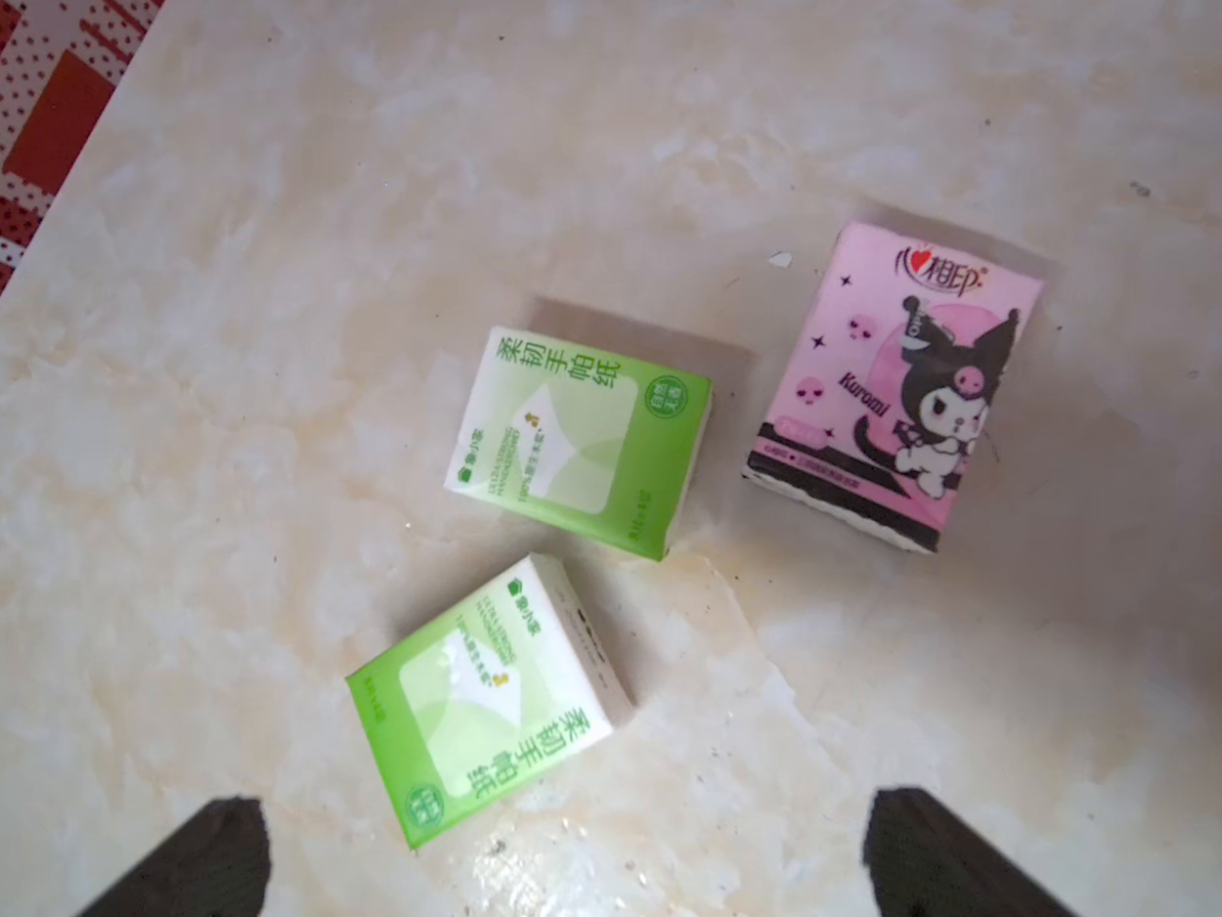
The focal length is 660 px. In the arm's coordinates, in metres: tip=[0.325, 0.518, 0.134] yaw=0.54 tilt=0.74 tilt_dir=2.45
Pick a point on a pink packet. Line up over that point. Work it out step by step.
Pink packet: pixel (897, 382)
Spot straight below the gripper: (665, 742)
Error right in the image ~ 0.067 m
Error up in the image ~ 0.090 m
Image right, in the arm's axes = (cos(yaw), sin(yaw)) = (cos(0.54), sin(0.54)) = (0.858, 0.514)
Image up, in the arm's axes = (-sin(yaw), cos(yaw)) = (-0.514, 0.858)
Move = error right * image right + error up * image up = 0.067 * (0.858, 0.514) + 0.090 * (-0.514, 0.858) = (0.011, 0.112) m
New position = tip + move = (0.325, 0.518) + (0.011, 0.112) = (0.336, 0.630) m
Distance to move = sqrt(0.011**2 + 0.112**2) = 0.113 m
Lined up before the move (within 0.02 m)? 0.113 >= 0.02, so no
